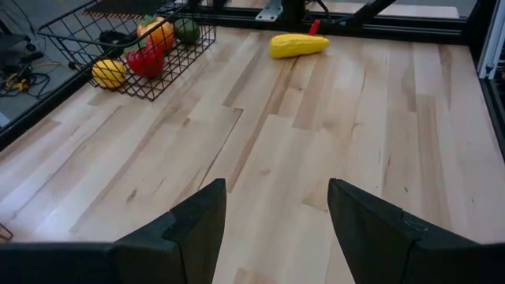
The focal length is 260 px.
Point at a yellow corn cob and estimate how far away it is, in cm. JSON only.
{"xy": [289, 44], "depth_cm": 50.3}
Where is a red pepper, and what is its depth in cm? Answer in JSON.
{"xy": [144, 59], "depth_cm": 48.1}
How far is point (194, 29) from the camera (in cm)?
57.5
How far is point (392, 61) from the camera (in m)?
0.487
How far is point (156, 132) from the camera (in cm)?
41.9
